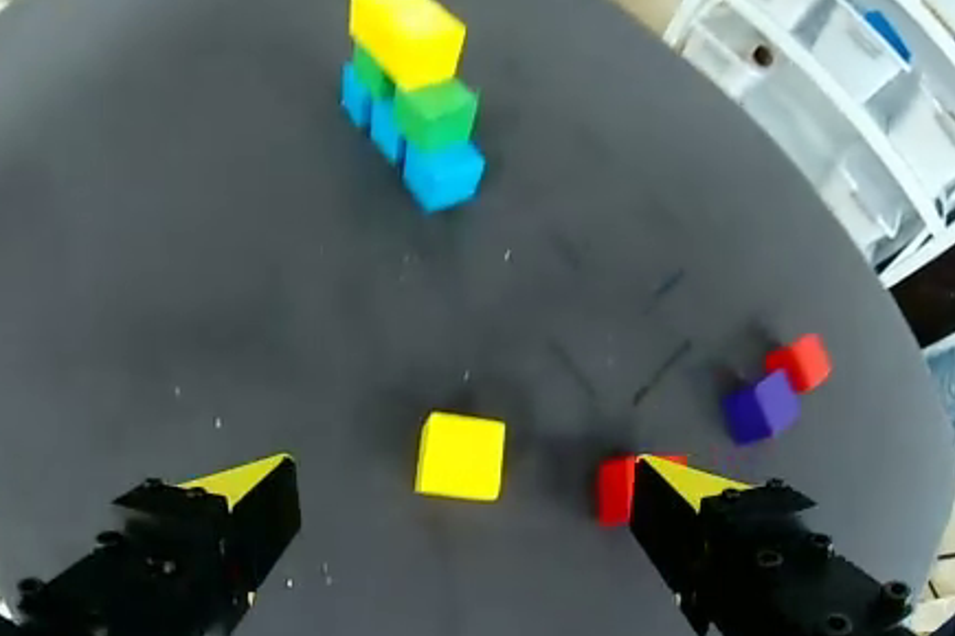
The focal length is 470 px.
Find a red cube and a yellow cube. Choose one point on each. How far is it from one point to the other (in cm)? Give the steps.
Red cube: at (620, 487), depth ≈ 18.1 cm
Yellow cube: at (462, 455), depth ≈ 16.7 cm
Gap in the image plane ≈ 7.0 cm
Depth gap = 18.1 − 16.7 = 1.4 cm
Total distance = √(gap in the image plane² + depth gap²) = √(7.0² + 1.4²) = 7.1 cm
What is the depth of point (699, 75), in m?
0.386
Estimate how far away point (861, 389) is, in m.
0.268
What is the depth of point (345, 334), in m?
0.209
